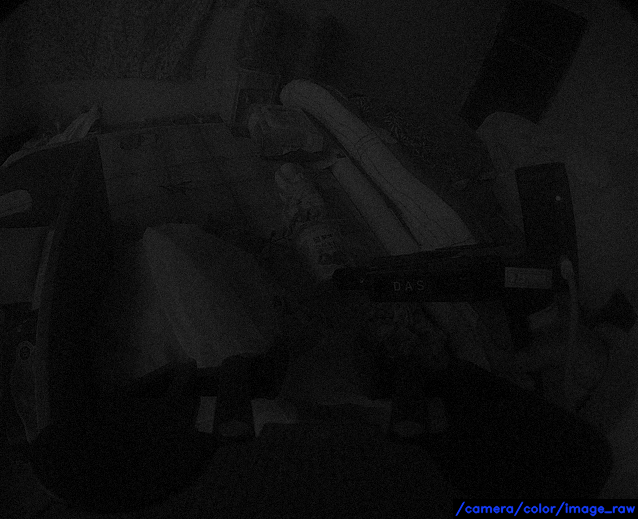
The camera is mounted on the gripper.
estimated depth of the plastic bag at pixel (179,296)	6.0 inches.
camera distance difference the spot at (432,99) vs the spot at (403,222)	71.4 inches.
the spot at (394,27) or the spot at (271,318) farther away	The spot at (394,27).
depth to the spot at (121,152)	15.8 inches.
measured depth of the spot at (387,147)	17.3 inches.
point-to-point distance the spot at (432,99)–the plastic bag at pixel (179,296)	110.8 inches.
